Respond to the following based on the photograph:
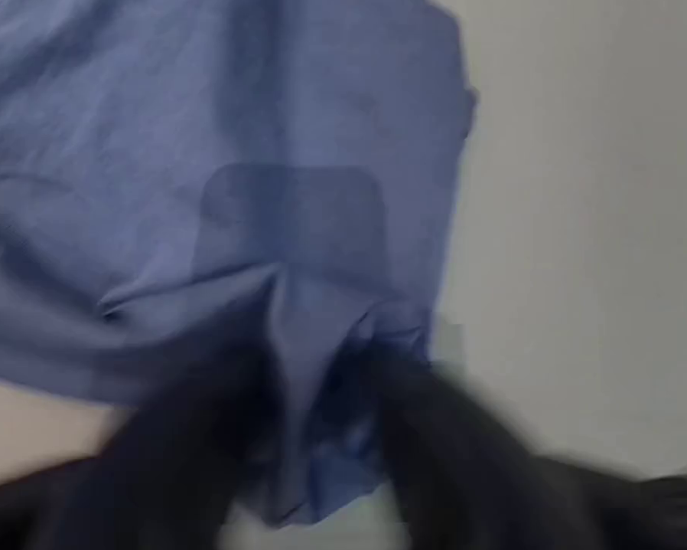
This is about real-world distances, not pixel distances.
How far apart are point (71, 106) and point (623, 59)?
239 millimetres

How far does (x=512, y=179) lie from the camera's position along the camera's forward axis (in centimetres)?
15.1

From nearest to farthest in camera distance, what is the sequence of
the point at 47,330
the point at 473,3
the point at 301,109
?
the point at 47,330
the point at 301,109
the point at 473,3

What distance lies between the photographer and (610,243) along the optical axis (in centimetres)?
15.8

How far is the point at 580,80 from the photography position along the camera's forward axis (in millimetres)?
161

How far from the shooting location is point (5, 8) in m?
0.11

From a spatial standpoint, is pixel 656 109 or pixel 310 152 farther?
pixel 656 109

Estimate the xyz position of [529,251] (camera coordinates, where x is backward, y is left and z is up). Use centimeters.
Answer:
(-15.0, -6.7, 0.6)

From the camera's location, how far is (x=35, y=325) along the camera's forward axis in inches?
4.24

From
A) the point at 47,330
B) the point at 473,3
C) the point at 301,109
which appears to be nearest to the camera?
the point at 47,330

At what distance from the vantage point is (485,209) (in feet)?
0.48

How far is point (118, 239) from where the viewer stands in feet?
0.38

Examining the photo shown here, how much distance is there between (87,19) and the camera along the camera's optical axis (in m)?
0.11

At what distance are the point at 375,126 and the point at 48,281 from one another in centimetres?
11.2

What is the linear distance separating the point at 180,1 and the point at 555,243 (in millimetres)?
160

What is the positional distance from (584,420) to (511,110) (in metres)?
0.12

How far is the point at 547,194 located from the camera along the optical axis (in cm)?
15.3

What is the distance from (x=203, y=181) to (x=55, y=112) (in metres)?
0.06

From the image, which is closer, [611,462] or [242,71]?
[242,71]

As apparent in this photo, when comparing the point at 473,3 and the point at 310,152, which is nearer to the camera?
the point at 310,152

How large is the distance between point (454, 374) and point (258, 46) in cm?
12.6

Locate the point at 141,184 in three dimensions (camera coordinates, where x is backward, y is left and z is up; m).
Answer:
(-0.117, 0.059, 0.025)

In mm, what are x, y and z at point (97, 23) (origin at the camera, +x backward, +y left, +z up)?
(-113, 84, 81)
